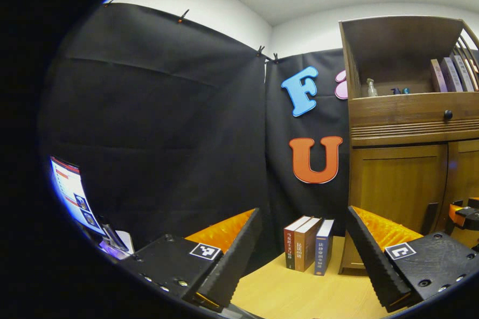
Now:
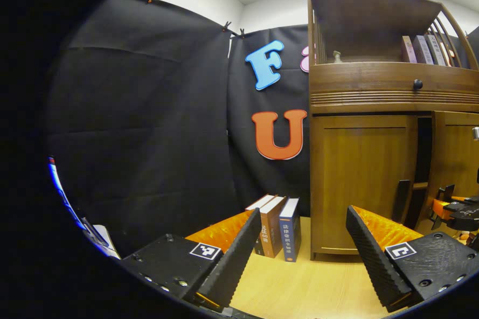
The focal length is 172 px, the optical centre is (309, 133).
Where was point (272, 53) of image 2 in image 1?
[307, 80]
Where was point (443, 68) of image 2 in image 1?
[471, 94]
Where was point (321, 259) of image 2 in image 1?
[348, 273]
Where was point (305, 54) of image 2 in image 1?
[338, 81]
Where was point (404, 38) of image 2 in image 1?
[432, 62]
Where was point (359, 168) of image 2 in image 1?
[393, 195]
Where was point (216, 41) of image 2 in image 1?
[251, 66]
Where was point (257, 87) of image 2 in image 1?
[294, 113]
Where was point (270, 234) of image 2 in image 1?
[304, 251]
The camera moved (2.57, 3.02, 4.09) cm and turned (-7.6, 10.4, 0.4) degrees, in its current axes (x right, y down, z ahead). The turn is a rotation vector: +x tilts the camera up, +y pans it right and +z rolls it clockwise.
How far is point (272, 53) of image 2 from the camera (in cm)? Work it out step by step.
Same point in image 1: (307, 80)
Lens distortion: too large to triangulate
Depth by eye ≈ 91.0 cm
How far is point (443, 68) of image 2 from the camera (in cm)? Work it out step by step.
Same point in image 1: (471, 94)
Lens distortion: too large to triangulate
Depth by eye ≈ 33.7 cm
